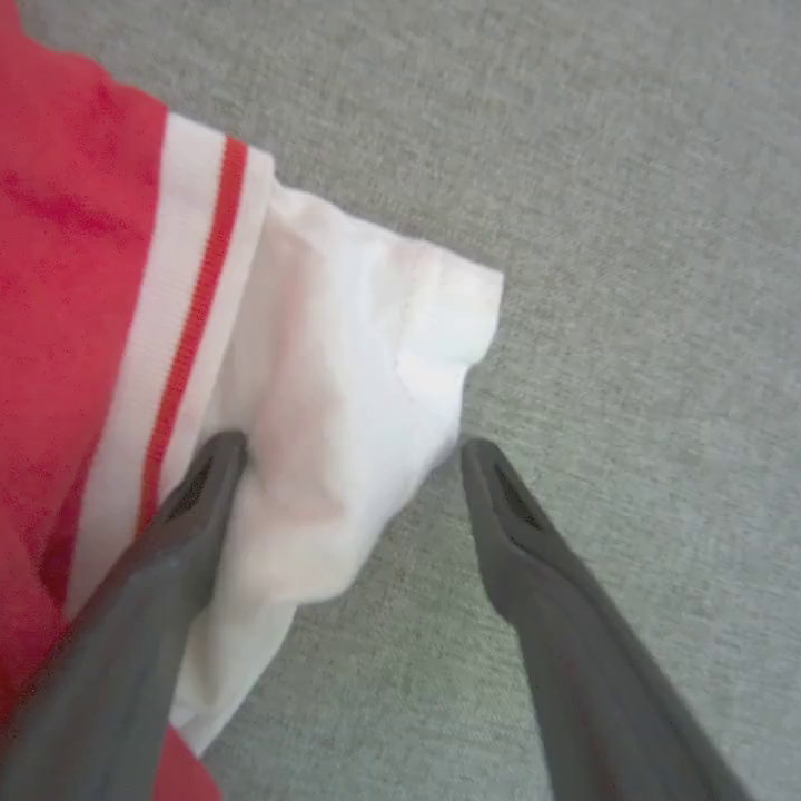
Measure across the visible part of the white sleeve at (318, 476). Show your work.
Real size ≈ 8.0 cm
Endpoints: (262, 671), (390, 233)
Size in the image = sqrt((390 - 262)^2 + (671 - 233)^2) = 456 px
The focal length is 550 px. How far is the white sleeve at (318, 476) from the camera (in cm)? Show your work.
Depth = focal length * real size / size in the image = 550 * 8.0 / 456 = 9.6 cm
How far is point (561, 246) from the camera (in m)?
0.106
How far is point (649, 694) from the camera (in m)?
0.058
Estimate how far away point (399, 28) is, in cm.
9.9
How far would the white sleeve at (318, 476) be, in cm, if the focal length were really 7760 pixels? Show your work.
Depth = focal length * real size / size in the image = 7760 * 8.0 / 456 = 136.1 cm
